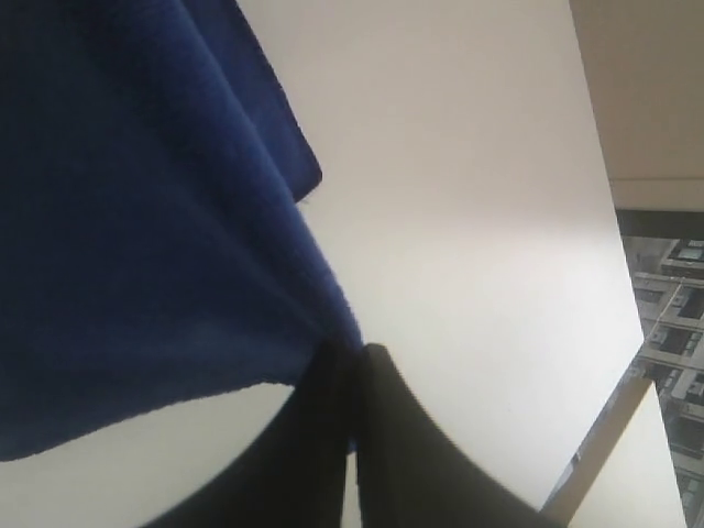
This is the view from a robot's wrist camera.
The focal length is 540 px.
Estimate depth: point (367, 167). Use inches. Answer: about 12.8 inches
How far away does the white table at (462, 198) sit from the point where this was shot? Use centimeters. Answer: about 38.2 centimeters
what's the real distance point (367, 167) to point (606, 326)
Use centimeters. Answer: about 34.1 centimeters
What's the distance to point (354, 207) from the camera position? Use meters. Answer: about 0.320 meters
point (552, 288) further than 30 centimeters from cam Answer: yes
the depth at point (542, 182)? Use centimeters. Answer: about 44.7 centimeters
